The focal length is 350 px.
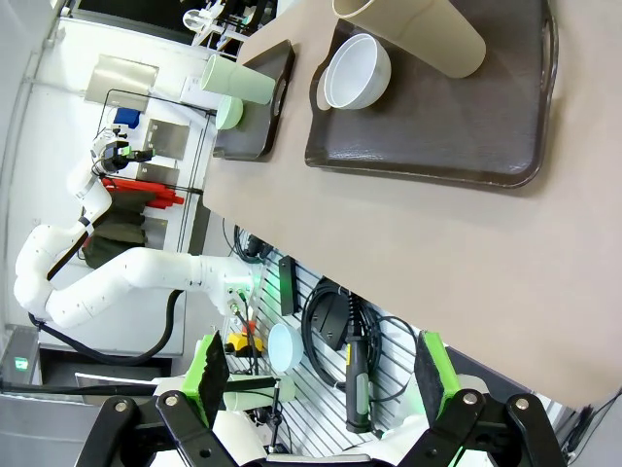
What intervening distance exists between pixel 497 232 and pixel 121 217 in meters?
4.388

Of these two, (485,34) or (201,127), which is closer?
(485,34)

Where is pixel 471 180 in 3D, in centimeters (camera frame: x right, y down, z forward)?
(15.5, -6.1, 32.4)

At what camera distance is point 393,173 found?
1.433 feet

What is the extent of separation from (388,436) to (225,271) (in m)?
0.710

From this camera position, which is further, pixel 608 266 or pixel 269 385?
pixel 269 385

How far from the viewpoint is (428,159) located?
0.386 metres

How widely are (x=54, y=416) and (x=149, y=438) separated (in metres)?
4.066

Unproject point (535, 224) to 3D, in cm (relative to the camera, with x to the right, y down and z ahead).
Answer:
(19.8, -1.6, 27.6)

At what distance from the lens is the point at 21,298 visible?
0.750 m

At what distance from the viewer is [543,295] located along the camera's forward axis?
0.861 feet

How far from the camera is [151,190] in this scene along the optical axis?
3.916 metres

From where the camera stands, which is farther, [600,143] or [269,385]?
[269,385]

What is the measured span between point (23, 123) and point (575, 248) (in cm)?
485.0

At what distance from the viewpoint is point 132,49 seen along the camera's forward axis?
3.439 m

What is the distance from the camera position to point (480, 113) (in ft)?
1.079

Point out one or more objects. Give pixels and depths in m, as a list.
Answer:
- white bowl (358, 71): 0.466 m

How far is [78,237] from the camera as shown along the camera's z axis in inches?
39.44
